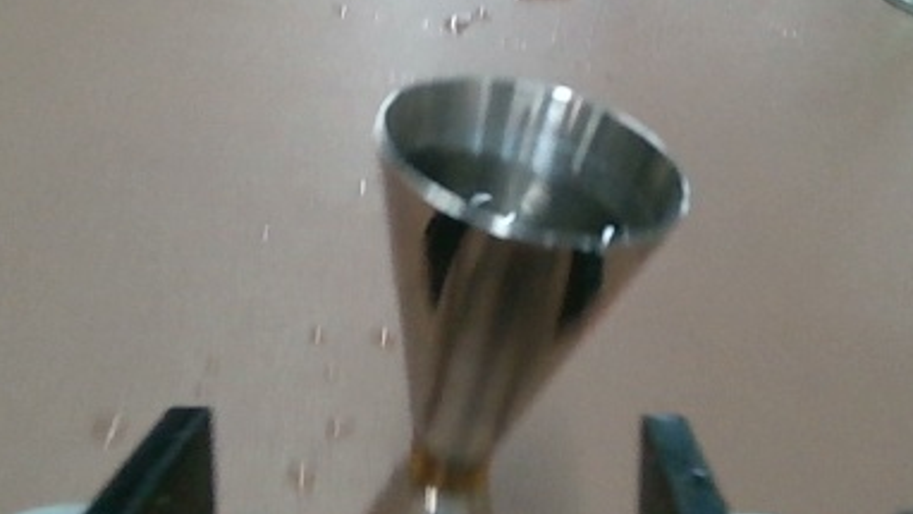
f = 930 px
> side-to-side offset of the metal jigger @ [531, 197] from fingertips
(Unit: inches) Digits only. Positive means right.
0.7
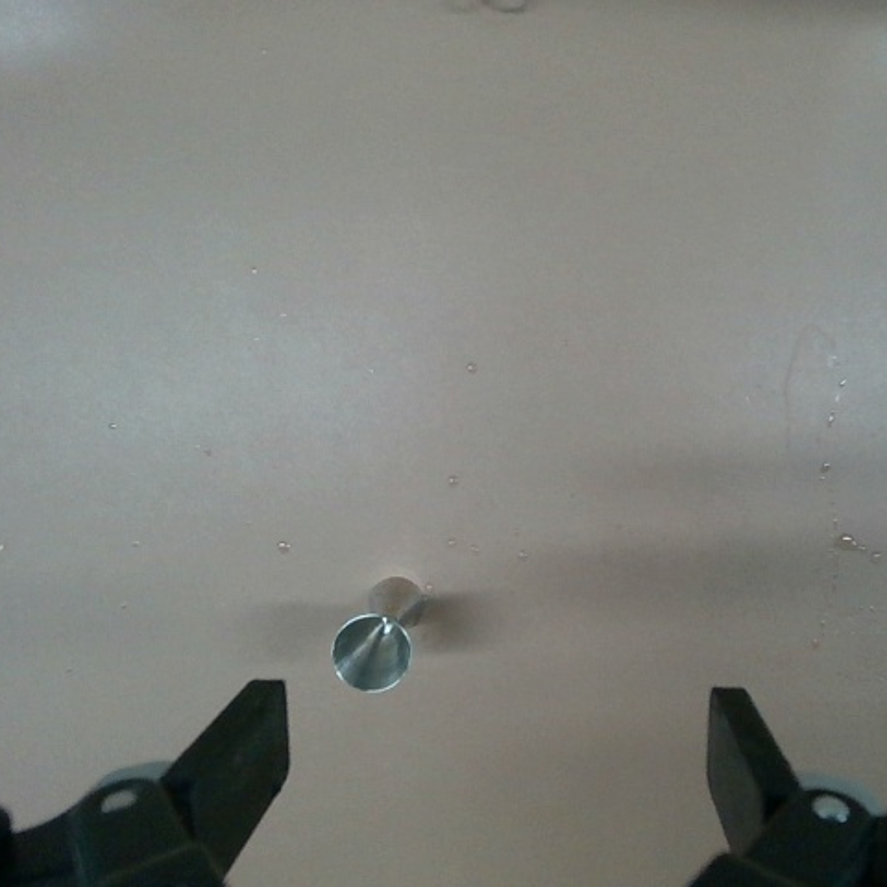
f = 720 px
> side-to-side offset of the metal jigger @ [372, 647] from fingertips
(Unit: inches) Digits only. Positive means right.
-3.7
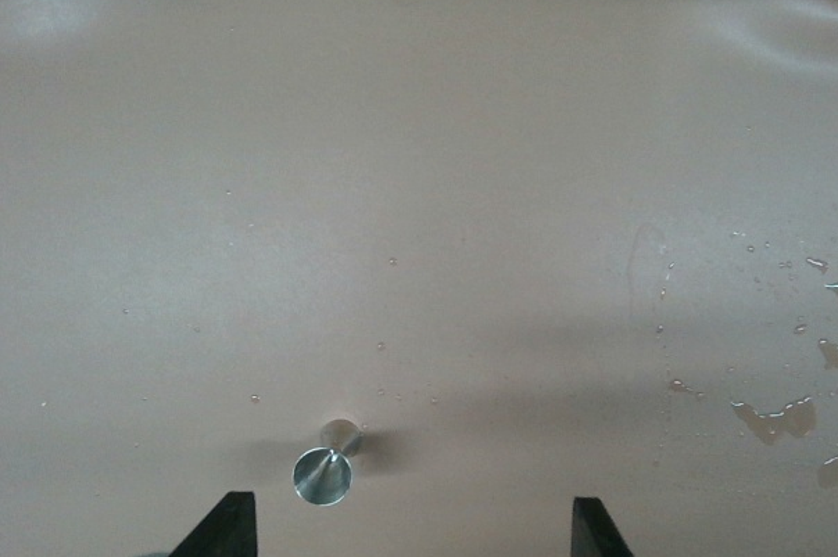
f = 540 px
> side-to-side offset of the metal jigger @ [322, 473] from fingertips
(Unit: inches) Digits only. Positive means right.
-3.6
